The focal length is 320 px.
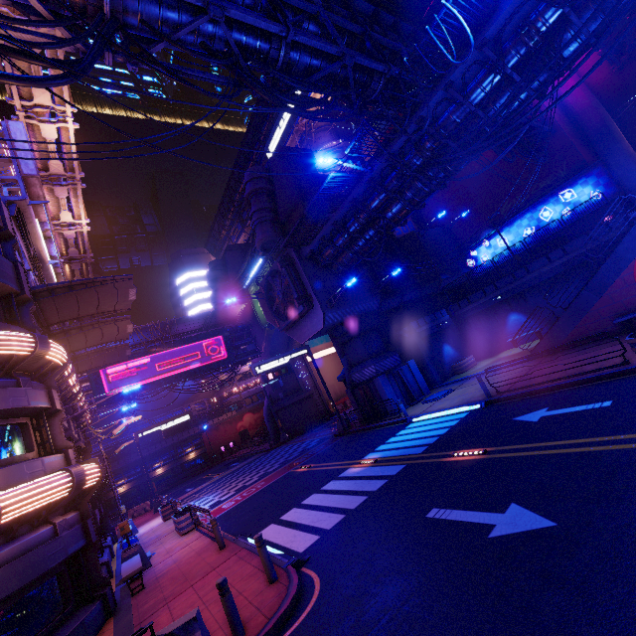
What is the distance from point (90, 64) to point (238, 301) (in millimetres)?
35482

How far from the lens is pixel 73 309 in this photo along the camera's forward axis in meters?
16.5

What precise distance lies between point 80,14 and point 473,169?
1266 inches

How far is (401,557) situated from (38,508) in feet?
32.3

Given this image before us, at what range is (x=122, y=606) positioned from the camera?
10383 millimetres

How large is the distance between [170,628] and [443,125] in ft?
59.4

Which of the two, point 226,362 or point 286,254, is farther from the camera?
point 226,362

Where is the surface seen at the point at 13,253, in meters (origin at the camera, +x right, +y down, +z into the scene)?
(-12.57, -2.65, 13.12)

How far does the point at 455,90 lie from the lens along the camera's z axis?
1246 cm

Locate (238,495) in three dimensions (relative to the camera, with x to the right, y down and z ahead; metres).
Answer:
(-5.08, 11.27, 20.20)

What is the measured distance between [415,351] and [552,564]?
805 inches

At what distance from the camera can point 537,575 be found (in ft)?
15.6

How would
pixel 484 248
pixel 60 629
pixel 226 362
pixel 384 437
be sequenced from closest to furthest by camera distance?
pixel 60 629 → pixel 384 437 → pixel 484 248 → pixel 226 362

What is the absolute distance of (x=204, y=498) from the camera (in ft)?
81.9

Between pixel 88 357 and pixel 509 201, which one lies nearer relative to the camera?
pixel 88 357

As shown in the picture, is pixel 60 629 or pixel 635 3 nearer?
pixel 60 629

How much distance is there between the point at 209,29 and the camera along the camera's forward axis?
9188mm

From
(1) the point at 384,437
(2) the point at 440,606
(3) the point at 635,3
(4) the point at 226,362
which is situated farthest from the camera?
(4) the point at 226,362

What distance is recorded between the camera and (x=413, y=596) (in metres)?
5.45

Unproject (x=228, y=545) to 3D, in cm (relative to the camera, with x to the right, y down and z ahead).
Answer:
(-327, 825, 1155)

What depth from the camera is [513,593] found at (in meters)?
4.65

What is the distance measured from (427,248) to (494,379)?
52.9 feet

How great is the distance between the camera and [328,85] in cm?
1259
